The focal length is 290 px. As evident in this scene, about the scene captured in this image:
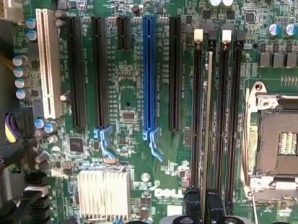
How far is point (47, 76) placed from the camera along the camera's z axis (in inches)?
9.15

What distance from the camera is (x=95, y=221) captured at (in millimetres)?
269

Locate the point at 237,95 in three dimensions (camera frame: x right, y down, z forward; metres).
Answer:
(0.071, -0.014, 0.222)

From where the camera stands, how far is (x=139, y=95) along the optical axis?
239 mm

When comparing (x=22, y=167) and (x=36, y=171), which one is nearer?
(x=22, y=167)

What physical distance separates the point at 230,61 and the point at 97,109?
11.4cm

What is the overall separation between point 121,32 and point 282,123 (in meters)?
0.148

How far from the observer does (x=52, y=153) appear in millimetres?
263

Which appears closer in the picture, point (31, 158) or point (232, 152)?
point (232, 152)

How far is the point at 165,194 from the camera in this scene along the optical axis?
25.4 cm

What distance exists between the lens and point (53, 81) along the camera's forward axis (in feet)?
0.767

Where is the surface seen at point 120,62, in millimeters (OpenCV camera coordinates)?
(-23, -40, 236)

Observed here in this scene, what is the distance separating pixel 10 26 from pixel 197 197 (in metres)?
0.207

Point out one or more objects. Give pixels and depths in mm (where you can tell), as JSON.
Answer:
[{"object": "ram", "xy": [207, 117]}, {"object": "CPU socket", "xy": [288, 142], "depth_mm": 226}, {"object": "finned silver heatsink", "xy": [103, 192], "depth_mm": 252}]

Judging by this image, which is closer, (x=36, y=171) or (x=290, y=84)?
(x=290, y=84)

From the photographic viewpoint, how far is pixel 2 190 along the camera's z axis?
0.257m

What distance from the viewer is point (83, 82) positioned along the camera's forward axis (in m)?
0.243

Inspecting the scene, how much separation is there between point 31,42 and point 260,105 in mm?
192
